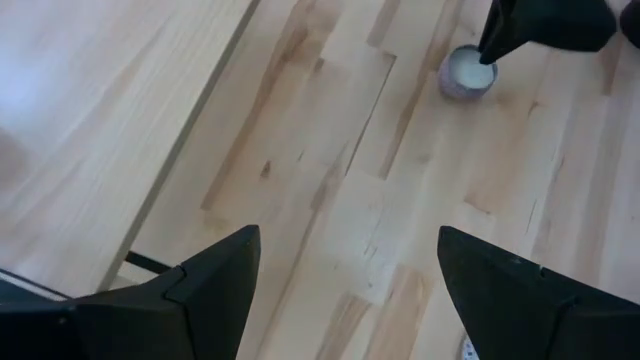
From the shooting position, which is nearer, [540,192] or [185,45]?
[185,45]

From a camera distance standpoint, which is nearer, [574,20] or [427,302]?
[574,20]

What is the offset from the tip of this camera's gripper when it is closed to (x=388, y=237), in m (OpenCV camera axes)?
(0.062, 0.039, 0.246)

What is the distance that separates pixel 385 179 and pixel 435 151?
71 millimetres

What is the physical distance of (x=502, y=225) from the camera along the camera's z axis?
364 mm

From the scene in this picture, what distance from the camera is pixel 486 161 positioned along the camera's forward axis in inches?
15.01

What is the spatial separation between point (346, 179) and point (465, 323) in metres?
0.282

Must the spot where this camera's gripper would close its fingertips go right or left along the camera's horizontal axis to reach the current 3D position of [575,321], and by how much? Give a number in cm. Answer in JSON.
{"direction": "right", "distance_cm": 3.4}

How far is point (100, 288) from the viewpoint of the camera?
194 mm

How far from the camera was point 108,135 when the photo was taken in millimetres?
214

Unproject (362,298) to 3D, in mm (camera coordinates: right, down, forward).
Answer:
(42, 120, 339)

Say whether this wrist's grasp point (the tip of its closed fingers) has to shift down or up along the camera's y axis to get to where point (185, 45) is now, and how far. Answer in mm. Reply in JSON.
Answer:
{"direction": "up", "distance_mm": 119}

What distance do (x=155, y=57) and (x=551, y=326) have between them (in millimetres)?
262

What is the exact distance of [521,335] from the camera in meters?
0.069

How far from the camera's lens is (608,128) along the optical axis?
39.9cm

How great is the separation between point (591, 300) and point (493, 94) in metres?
0.402

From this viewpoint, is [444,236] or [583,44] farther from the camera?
[583,44]

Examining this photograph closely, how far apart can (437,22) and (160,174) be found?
39.4 centimetres

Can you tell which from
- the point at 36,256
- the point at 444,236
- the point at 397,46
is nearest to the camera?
the point at 444,236

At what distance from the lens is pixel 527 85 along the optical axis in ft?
1.339

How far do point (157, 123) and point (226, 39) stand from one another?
0.079 m

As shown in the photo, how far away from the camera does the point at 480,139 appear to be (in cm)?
38.8

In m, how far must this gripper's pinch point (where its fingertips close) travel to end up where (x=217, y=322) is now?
0.051

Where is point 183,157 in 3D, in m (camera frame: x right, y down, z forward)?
(-0.157, -0.030, 0.366)

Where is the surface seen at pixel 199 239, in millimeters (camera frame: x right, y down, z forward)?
(-131, 59, 345)

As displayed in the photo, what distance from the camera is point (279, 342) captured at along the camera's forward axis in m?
0.326

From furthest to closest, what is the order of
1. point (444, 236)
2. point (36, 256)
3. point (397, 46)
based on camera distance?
point (397, 46), point (36, 256), point (444, 236)
